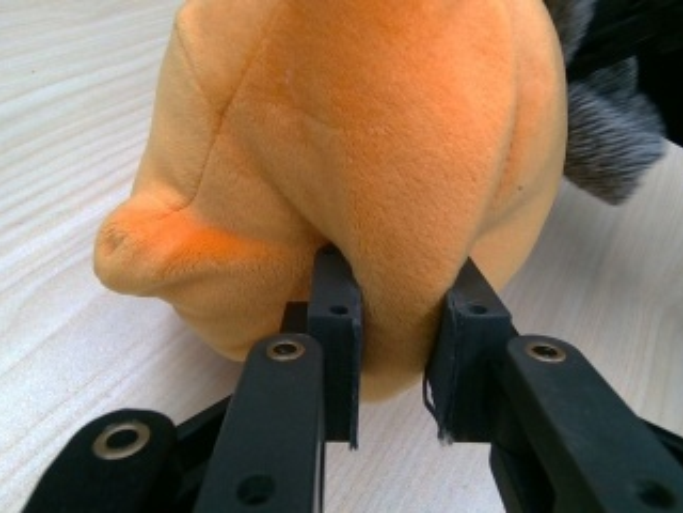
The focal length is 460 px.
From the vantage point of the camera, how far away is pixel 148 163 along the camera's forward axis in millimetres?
99

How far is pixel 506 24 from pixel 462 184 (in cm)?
2.6

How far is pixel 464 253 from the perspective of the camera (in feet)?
0.274

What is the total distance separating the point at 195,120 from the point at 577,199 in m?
0.239

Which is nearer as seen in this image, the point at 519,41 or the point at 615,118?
the point at 519,41

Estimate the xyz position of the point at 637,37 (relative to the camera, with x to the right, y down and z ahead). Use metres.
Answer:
(0.090, -0.067, 0.139)

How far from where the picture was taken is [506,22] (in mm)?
72

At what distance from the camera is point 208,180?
0.308ft

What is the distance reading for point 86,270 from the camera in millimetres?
166

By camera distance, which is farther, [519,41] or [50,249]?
[50,249]

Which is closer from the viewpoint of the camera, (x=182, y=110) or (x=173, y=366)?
(x=182, y=110)

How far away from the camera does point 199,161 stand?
9.3 centimetres

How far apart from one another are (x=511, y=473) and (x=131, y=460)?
0.174 feet

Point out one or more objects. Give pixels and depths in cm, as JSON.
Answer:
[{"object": "plush", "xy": [366, 161], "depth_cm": 7.8}]

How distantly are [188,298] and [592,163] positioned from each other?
139mm

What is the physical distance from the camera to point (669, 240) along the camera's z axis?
25.8 cm

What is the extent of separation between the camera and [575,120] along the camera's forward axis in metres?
0.158

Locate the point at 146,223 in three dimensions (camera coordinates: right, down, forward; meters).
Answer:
(-0.041, -0.007, 0.097)
